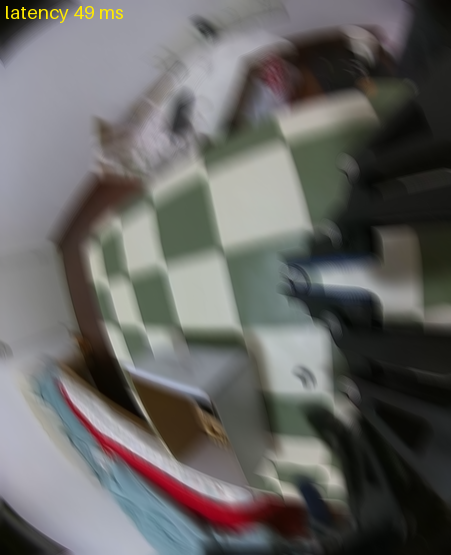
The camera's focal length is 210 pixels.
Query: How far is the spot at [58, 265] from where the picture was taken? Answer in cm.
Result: 159.2
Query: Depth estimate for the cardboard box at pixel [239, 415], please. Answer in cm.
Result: 16.0
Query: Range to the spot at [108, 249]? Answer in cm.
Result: 28.2
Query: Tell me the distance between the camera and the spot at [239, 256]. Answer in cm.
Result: 17.9
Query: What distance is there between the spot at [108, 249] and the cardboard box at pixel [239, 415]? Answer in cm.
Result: 28.4
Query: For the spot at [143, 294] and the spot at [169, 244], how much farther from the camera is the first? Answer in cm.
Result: 4.0
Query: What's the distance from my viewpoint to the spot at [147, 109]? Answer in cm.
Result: 50.1
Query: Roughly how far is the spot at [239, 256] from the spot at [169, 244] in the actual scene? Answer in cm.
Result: 8.3
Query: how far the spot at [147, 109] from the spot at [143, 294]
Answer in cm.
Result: 65.9
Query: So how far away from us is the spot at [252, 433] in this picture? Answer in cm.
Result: 17.3
